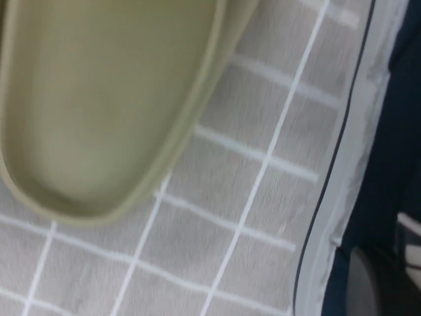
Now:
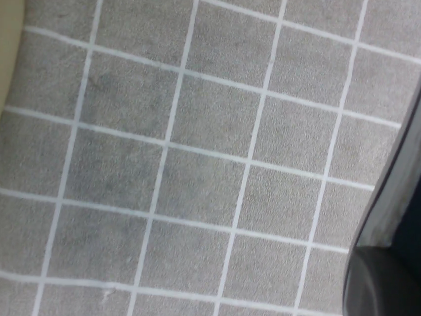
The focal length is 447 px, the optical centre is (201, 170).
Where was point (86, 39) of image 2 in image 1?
out of view
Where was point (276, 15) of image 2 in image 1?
out of view
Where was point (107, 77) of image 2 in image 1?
out of view
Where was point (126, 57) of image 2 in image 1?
out of view
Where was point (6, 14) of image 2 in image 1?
out of view
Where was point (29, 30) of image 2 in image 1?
out of view
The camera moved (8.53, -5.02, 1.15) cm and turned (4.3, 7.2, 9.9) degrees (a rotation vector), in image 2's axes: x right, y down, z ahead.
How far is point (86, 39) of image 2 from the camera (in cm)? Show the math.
Same point in image 1: out of view, so can't triangulate
Estimated depth ≈ 23.6 cm
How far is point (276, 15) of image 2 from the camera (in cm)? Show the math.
Same point in image 1: out of view, so can't triangulate
Estimated depth ≈ 25.7 cm
